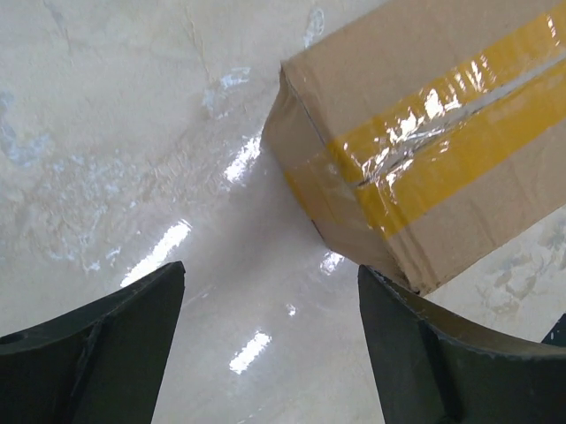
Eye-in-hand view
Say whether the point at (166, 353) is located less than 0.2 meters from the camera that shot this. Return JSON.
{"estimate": true}
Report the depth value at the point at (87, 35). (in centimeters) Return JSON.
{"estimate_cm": 25.0}
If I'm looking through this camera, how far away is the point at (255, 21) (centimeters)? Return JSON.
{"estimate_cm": 26.4}
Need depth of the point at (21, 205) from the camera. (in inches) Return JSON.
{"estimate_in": 9.8}
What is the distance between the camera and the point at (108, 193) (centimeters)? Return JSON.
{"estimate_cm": 25.5}
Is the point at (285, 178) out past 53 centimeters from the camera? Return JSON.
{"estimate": false}
